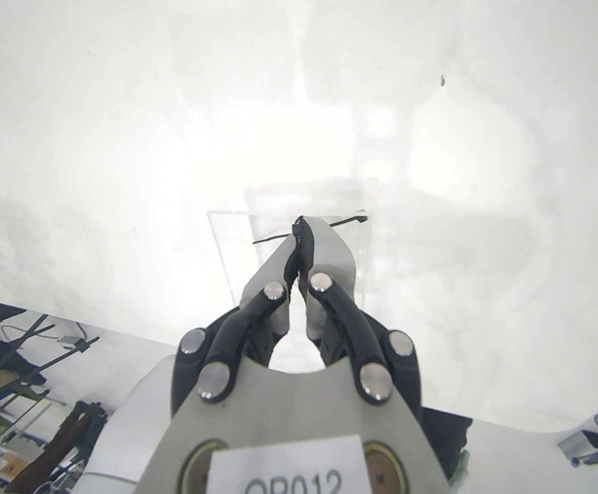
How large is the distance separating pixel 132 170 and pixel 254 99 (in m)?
0.120

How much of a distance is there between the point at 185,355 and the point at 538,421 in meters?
0.334

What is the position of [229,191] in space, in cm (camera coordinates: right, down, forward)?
(-5.5, -3.3, 15.8)

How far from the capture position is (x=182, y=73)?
0.419 ft

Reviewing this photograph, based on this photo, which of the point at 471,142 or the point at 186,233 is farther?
the point at 186,233

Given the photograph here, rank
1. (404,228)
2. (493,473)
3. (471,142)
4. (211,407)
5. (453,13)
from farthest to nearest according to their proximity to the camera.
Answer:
(493,473), (404,228), (471,142), (453,13), (211,407)

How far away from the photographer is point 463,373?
19.4 centimetres

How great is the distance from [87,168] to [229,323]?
0.209 m

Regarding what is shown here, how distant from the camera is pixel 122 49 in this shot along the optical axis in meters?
0.128

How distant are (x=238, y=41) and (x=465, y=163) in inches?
5.66

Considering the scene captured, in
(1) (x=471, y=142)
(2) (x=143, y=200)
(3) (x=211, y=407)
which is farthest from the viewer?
(2) (x=143, y=200)

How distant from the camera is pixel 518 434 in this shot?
1.233 meters

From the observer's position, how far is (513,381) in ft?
0.609

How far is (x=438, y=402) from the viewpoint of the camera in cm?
22.0

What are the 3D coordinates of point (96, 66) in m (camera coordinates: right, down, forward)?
(-0.137, -0.111, 0.136)

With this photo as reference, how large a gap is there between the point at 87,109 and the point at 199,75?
0.325 feet

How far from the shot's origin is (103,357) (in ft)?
6.932

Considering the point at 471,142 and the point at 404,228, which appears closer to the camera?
the point at 471,142

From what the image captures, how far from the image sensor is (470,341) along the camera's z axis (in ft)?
0.579

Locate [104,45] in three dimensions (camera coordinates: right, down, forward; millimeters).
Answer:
(-124, -118, 129)

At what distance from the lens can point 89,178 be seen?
181mm

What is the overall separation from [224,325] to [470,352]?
0.214m

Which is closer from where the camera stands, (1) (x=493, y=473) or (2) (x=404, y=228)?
(2) (x=404, y=228)
